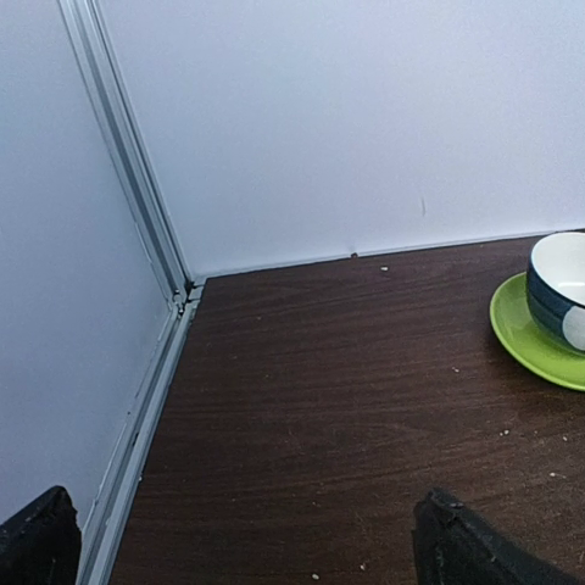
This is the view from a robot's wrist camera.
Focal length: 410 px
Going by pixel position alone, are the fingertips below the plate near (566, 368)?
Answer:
Yes.
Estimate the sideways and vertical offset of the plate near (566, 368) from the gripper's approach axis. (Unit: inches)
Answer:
Right 9.3 inches, down 2.1 inches.
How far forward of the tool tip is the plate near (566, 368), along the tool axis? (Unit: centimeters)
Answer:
~13.4 centimeters.
